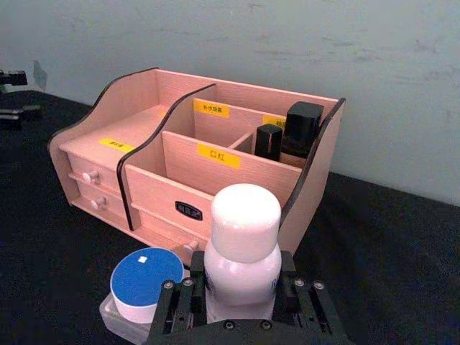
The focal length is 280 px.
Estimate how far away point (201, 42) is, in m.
0.464
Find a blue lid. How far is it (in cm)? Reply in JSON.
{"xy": [139, 274], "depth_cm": 21.1}
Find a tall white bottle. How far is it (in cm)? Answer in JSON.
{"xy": [241, 253], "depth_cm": 12.9}
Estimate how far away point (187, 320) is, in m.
0.115
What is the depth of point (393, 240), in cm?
31.6
